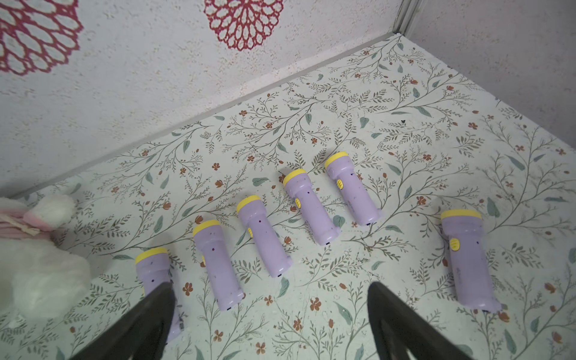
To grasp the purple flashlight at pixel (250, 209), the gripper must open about 3.5 cm.
